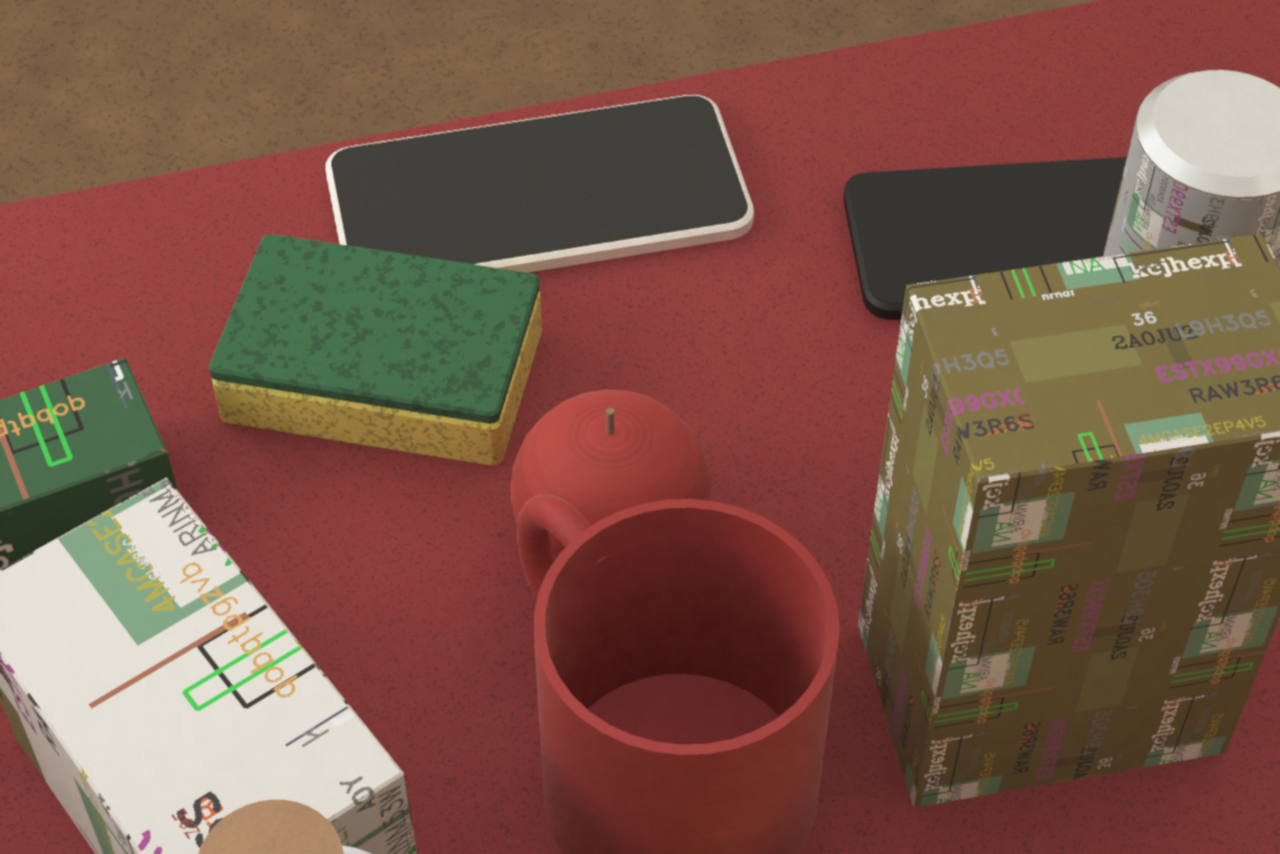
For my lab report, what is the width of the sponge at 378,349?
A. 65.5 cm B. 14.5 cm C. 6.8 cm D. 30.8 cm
C

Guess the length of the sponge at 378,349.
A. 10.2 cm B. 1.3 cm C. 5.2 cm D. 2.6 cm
A

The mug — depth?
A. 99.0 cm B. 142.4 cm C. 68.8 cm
C

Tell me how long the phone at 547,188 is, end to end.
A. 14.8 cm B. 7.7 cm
A

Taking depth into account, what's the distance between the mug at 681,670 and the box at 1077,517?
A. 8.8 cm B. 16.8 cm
B

